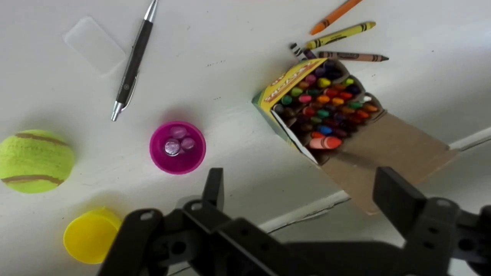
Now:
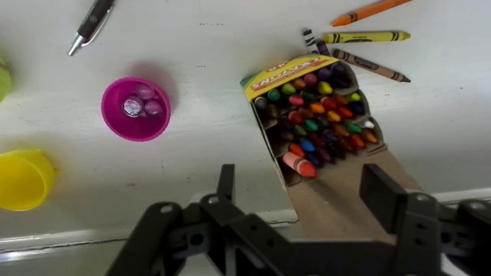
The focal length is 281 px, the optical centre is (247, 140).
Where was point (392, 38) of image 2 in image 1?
[362, 29]
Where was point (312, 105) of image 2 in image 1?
[318, 98]
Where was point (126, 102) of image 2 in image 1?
[166, 145]
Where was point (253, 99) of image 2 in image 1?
[271, 108]
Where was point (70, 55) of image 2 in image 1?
[113, 120]
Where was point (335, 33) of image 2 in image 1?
[315, 40]
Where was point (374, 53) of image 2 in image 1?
[352, 46]
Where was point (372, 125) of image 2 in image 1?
[369, 98]
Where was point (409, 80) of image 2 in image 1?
[387, 58]
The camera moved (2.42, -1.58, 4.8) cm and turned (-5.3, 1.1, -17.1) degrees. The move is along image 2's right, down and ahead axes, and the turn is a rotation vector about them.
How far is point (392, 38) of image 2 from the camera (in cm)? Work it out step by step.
Match in image 1: (362, 29)
Lens distortion: small
Without the rotation = (362, 29) rotated by (5.3, -1.1, 17.1) degrees = (392, 39)
Parallax in y = 39 − 38 = 1 px, too small to triangulate
Depth by eye ≈ 27.8 cm
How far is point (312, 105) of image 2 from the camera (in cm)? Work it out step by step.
Match in image 1: (318, 98)
Lens distortion: small
Without the rotation = (318, 98) rotated by (5.3, -1.1, 17.1) degrees = (327, 94)
Parallax in x = 327 − 312 = 15 px
Pixels from centre = 327 − 247 = 80 px
Depth = (focal length × move right − pixels from centre × move ahead) ÷ parallax = (281 × 2.42 − 80 × 4.8) ÷ 15 = (680.02 − 384) ÷ 15 = 296.02 ÷ 15 = 19.7 cm
